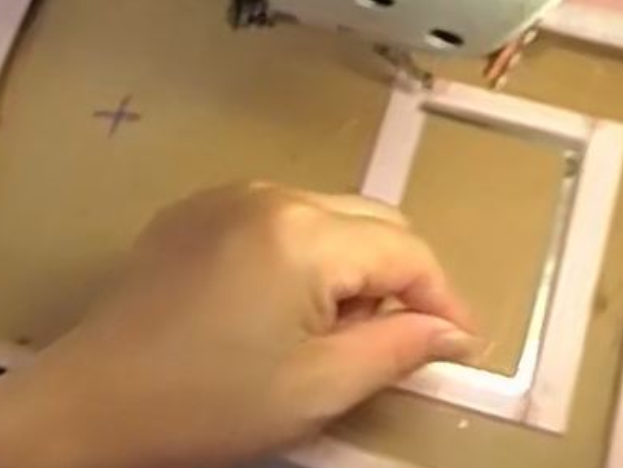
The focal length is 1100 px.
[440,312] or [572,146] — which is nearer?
[440,312]

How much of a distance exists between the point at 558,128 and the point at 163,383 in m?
0.208

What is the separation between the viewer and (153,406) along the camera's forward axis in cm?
29.6

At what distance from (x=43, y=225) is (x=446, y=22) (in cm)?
19.1

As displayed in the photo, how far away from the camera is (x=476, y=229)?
0.417 metres

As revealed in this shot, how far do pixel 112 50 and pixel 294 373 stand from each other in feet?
0.641

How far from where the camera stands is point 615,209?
0.419 meters

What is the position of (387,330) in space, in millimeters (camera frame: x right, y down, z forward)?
(23, 29, 329)

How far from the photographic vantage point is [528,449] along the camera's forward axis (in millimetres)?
385

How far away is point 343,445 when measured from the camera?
37.6 centimetres

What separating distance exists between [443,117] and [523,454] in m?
0.133

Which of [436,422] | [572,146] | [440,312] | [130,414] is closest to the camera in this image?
[130,414]

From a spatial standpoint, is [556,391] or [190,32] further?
[190,32]

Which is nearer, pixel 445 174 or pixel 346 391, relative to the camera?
pixel 346 391

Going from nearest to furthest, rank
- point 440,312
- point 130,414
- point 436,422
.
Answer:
point 130,414, point 440,312, point 436,422

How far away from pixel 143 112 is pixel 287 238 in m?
0.161

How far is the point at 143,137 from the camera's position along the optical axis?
1.439 feet

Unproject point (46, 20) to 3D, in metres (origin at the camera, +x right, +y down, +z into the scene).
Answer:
(-0.108, -0.087, 0.448)

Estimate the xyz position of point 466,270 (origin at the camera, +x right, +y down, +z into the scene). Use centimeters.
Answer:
(5.8, 1.3, 41.1)

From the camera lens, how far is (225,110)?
1.453ft

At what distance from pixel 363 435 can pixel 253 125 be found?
0.134 m

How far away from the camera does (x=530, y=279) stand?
41.0 cm

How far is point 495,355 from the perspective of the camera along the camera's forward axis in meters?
0.399
